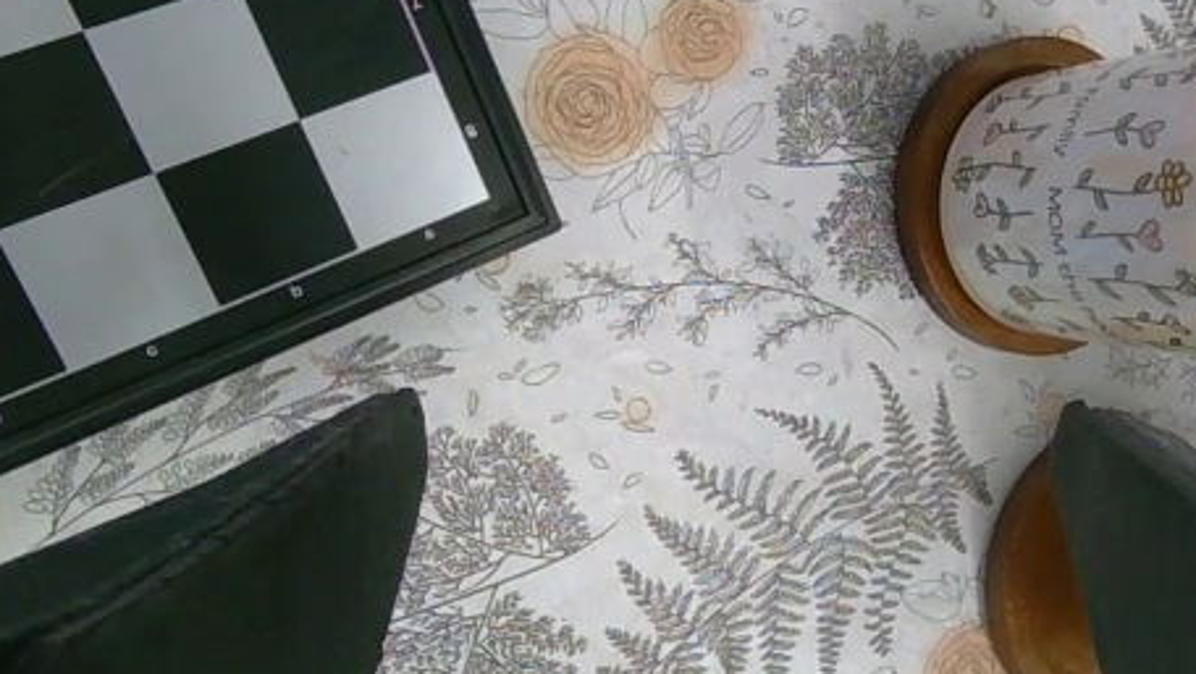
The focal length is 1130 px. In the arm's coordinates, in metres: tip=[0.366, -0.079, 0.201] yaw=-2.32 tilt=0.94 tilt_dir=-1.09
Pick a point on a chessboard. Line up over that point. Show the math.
Chessboard: at (77, 116)
Spot straight below the gripper: (474, 354)
Gap right in the picture ≈ -0.096 m
Gap up in the picture ≈ 0.059 m
Picture right, in the arm's axes = (cos(yaw), sin(yaw)) = (cos(-2.32), sin(-2.32)) = (-0.681, -0.732)
Picture up, in the arm's axes = (-sin(yaw), cos(yaw)) = (0.732, -0.681)
Move = gap right · picture right + gap up · picture up = -0.096 · (-0.681, -0.732) + 0.059 · (0.732, -0.681) = (0.109, 0.030) m
Target = tip + move = (0.366, -0.079) + (0.109, 0.030) = (0.475, -0.049) m
Distance to move = √(0.109² + 0.030²) = 0.113 m
Lined up already (within 0.02 m)? 0.113 ≥ 0.02, so no
